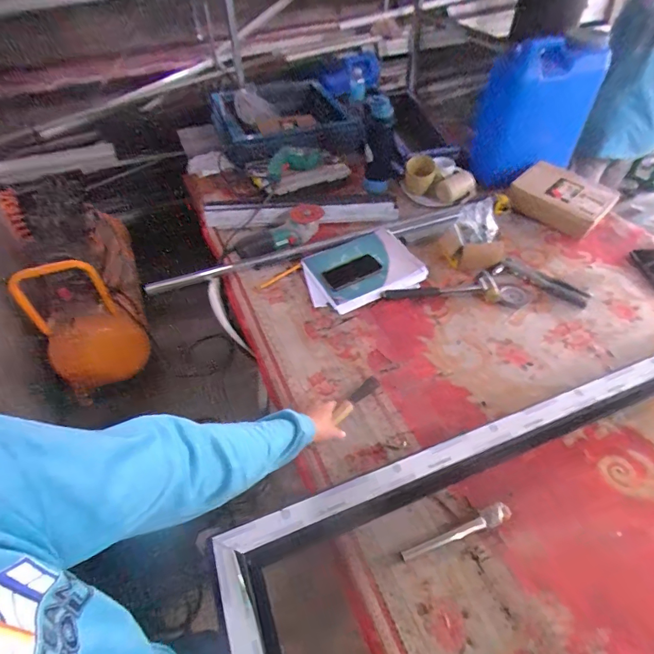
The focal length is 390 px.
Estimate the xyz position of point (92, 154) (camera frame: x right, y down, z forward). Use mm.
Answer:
(-901, -663, 1509)

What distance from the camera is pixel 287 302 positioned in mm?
1041

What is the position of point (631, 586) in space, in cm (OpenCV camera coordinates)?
(46.7, 39.8, 60.4)

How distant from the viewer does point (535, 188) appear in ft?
3.947

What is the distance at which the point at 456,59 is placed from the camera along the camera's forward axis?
2050mm

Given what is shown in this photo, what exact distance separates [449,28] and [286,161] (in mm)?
1207

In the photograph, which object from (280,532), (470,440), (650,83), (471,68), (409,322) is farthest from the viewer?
(471,68)

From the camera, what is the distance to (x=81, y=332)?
1.425m

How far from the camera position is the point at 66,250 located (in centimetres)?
166.1

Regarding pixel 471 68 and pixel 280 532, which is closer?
pixel 280 532

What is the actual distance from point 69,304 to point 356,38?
69.14 inches

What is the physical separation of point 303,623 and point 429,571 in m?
0.207

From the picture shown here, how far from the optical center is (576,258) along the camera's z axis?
1.106 metres

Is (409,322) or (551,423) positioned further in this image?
(409,322)

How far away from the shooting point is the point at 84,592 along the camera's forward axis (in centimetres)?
26.3

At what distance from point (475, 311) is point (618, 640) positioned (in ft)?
2.150

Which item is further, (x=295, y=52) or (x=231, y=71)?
(x=231, y=71)

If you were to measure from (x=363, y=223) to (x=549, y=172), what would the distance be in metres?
0.590

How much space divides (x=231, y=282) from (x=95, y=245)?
94.6 cm

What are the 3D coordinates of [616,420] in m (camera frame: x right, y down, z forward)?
(0.575, 0.185, 0.779)

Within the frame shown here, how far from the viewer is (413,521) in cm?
65.8

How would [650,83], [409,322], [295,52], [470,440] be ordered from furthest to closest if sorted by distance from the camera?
[295,52]
[650,83]
[409,322]
[470,440]

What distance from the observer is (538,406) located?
2.445ft
